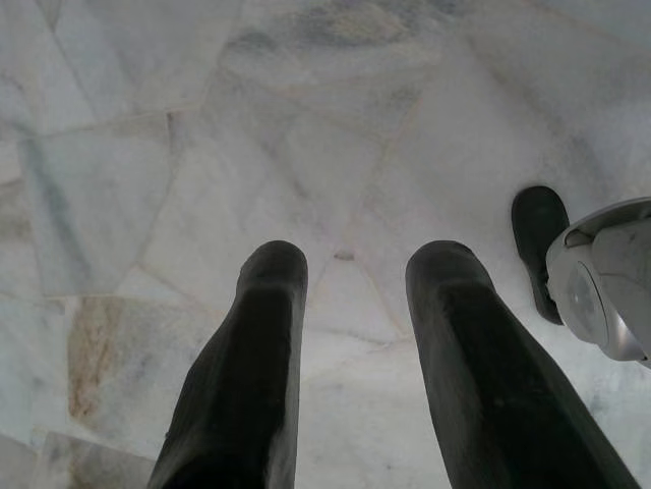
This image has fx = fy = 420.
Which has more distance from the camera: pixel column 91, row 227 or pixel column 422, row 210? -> pixel column 91, row 227
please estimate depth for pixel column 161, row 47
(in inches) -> 27
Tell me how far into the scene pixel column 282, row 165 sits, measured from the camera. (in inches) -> 26
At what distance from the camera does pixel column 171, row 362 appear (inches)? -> 29
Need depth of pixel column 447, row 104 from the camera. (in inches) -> 23
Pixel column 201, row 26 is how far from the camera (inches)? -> 26
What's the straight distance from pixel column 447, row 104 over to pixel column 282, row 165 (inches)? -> 10
